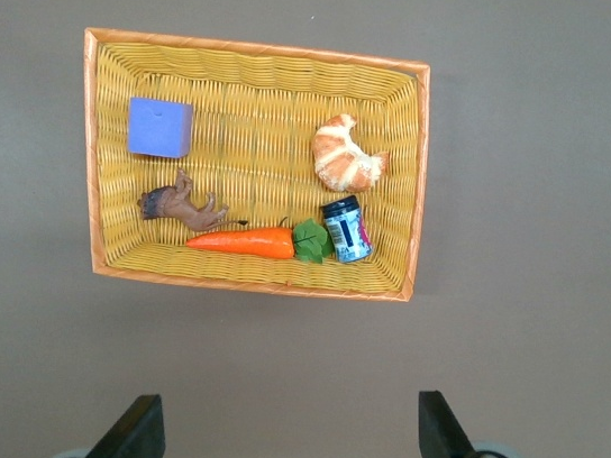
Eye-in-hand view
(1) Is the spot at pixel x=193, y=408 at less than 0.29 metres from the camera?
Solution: No
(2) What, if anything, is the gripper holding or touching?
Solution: Nothing that is visible
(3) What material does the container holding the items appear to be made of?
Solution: Woven wicker
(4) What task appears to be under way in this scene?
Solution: The gripper appears to be positioned to pick up or place items in a container.
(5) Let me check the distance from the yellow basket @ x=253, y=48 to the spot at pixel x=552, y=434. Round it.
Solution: Approximately 0.67 metres
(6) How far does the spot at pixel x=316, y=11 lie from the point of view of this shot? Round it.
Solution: Approximately 0.55 metres
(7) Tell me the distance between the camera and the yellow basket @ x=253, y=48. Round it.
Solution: Approximately 0.49 metres
